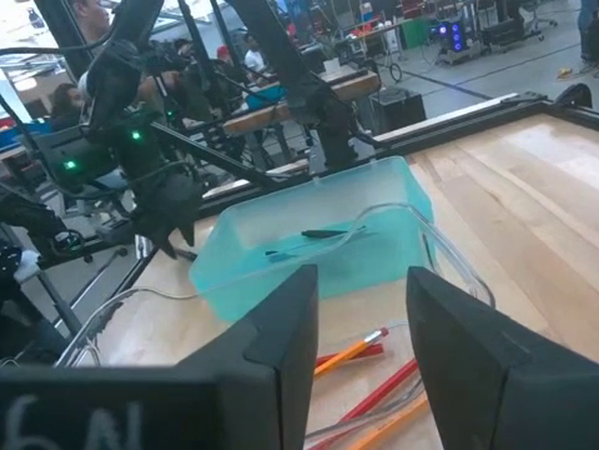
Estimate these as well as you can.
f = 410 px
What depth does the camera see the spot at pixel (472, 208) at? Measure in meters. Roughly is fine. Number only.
0.48
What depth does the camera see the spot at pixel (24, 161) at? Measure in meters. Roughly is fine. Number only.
3.05
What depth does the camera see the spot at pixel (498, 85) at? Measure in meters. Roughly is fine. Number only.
3.22
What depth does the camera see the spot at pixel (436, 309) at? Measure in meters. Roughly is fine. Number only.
0.08
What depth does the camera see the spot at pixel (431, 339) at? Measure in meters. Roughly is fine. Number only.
0.08
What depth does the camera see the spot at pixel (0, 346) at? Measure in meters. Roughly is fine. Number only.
0.47
